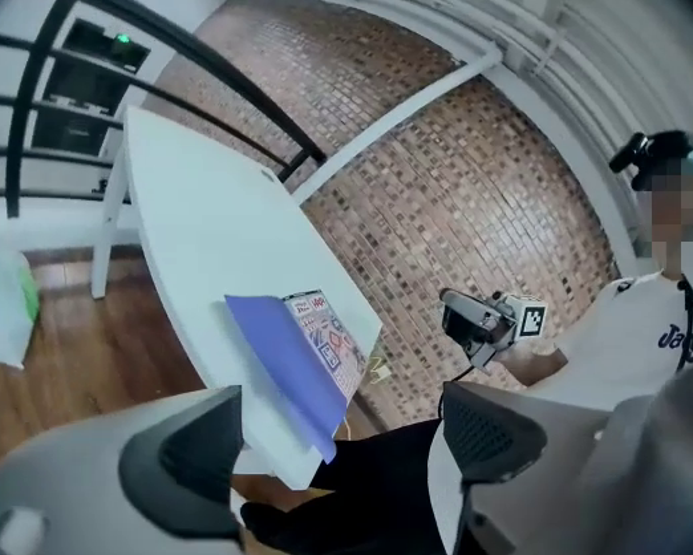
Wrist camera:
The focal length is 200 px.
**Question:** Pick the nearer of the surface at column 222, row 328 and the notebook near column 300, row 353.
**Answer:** surface at column 222, row 328

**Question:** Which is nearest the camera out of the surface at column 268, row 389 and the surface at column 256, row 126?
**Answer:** surface at column 268, row 389

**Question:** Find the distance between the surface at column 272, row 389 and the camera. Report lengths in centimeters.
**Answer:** 21.6

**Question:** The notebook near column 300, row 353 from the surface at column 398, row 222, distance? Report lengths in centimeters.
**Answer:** 120.8

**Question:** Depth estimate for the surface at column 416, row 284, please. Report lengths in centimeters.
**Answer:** 130.5

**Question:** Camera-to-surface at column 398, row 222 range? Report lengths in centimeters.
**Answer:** 130.6

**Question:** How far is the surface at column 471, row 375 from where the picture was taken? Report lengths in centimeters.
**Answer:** 122.2

